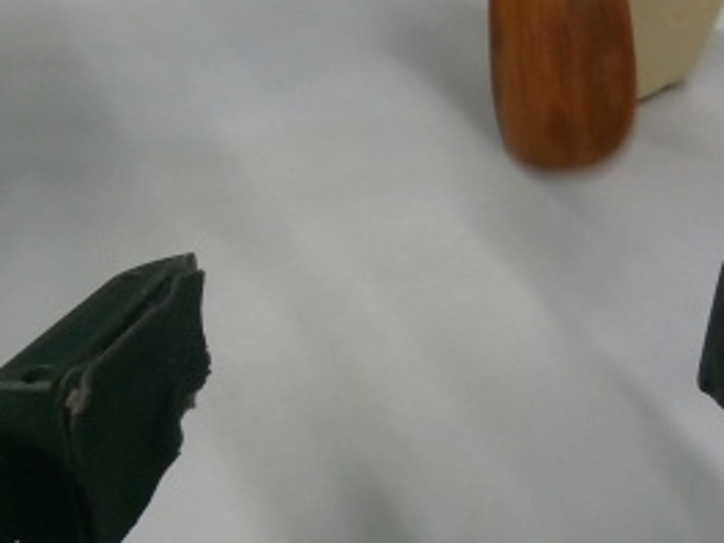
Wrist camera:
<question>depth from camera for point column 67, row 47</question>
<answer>Depth: 361 millimetres.</answer>
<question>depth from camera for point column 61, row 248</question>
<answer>Depth: 255 millimetres.</answer>
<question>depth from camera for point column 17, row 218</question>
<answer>Depth: 269 millimetres.</answer>
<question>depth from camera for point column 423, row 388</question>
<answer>Depth: 202 millimetres.</answer>
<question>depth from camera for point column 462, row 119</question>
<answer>Depth: 294 millimetres.</answer>
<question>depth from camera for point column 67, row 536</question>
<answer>Depth: 67 millimetres.</answer>
